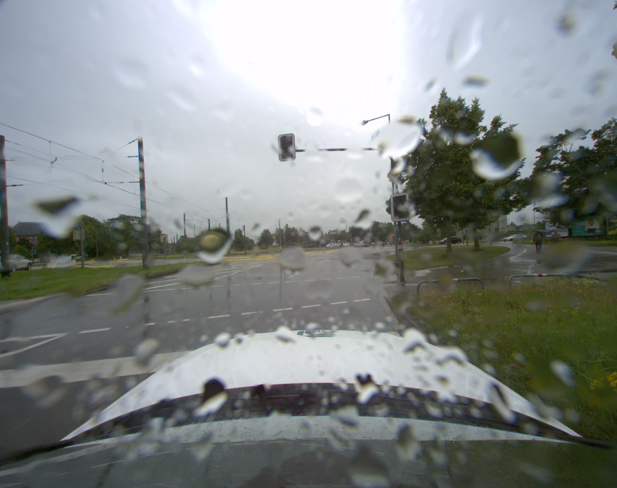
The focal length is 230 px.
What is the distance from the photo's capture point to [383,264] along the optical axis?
13461 mm

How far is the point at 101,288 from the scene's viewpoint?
8.25m

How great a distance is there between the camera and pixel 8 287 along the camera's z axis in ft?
34.6

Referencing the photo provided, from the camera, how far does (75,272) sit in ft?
55.6

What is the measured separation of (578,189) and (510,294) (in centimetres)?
5043

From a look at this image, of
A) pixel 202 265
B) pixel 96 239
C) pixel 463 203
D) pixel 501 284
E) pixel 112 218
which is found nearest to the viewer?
pixel 501 284

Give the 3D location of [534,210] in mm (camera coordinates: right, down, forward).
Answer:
(34415, -4957, 35852)

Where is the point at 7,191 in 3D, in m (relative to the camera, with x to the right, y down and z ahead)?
(-18.96, -3.12, 14.36)

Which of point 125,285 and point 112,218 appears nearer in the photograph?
point 125,285

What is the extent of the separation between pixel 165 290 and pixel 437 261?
14313 millimetres

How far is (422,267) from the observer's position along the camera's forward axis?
460 inches

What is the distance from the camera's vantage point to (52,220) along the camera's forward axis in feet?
174

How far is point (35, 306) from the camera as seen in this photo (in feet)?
20.5

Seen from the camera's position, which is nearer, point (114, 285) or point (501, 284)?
point (501, 284)

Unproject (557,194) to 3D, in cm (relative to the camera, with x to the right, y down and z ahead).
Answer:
(3599, -697, 3400)

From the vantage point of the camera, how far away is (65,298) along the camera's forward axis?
7.12 metres

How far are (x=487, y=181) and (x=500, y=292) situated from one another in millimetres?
11391

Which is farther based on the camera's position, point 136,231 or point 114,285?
point 136,231

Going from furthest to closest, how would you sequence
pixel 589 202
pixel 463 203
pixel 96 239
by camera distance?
1. pixel 96 239
2. pixel 589 202
3. pixel 463 203

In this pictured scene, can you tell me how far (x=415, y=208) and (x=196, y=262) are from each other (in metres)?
17.4

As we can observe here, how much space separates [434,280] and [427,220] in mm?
20834

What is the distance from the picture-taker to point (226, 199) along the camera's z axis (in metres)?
34.9

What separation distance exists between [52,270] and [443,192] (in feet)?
95.4
